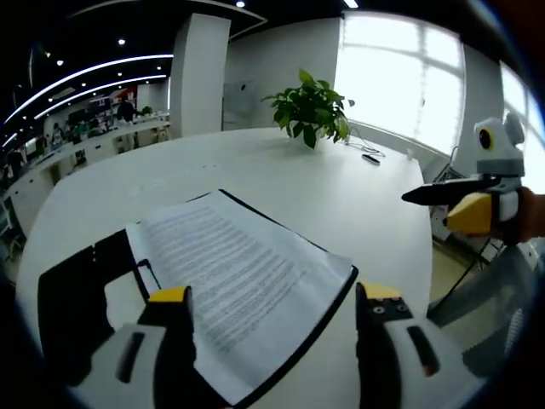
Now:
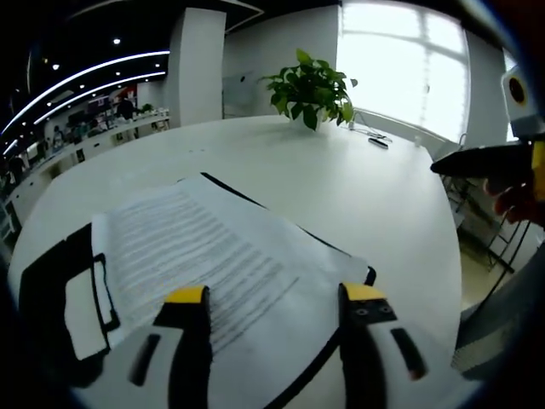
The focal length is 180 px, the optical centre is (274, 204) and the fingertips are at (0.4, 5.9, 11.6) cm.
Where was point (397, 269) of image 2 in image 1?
[381, 270]
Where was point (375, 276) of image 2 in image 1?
[358, 273]
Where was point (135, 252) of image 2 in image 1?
[181, 258]
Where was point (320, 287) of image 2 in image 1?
[317, 282]
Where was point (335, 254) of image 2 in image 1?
[330, 258]
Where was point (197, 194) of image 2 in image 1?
[220, 210]
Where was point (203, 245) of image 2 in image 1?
[235, 251]
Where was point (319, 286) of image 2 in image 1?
[316, 281]
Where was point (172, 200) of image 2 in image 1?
[200, 215]
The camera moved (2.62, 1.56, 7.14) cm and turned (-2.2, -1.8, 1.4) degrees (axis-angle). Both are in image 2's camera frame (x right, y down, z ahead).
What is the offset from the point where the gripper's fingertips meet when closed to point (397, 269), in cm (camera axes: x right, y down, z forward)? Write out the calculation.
Match in image 1: (381, 270)
Lens distortion: too large to triangulate
Depth by eye: about 15.0 cm
Right of the camera: about 13.2 cm
Down from the camera: about 7.0 cm
From the fingertips = (right, down, depth) - fingertips = (13.2, 7.0, 15.0) - (0.4, 5.9, 11.6) = (12.8, 1.1, 3.4) cm
If I closed now, would that point be between the fingertips? no
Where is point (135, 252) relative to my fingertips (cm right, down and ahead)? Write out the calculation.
Match in image 1: (181, 258)
Lens distortion: too large to triangulate
Depth by eye: about 13.8 cm
Right of the camera: about -14.1 cm
Down from the camera: about 4.9 cm
From the fingertips = (right, down, depth) - fingertips = (-14.1, 4.9, 13.8) - (0.4, 5.9, 11.6) = (-14.5, -1.0, 2.2) cm
If I closed now, would that point be between the fingertips? no
